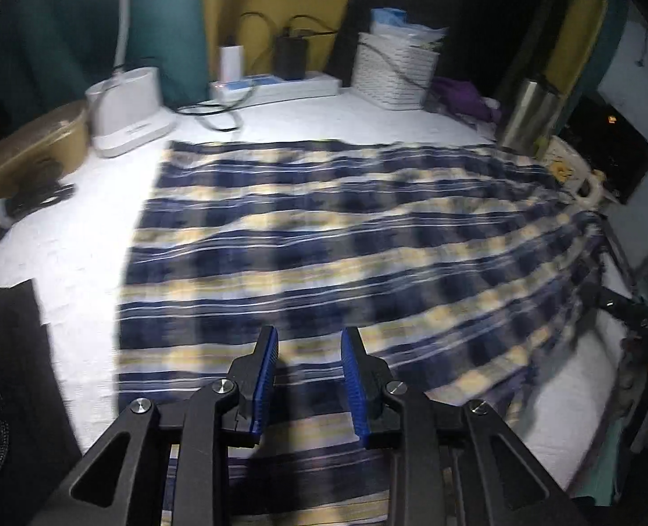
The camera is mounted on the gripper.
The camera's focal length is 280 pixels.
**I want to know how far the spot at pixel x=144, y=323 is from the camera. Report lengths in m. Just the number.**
0.127

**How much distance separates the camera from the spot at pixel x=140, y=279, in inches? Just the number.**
5.7

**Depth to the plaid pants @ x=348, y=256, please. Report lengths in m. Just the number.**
0.173

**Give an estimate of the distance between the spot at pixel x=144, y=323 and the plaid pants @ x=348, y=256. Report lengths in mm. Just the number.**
129

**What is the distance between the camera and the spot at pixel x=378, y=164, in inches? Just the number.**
9.2

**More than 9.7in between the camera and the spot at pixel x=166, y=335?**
no

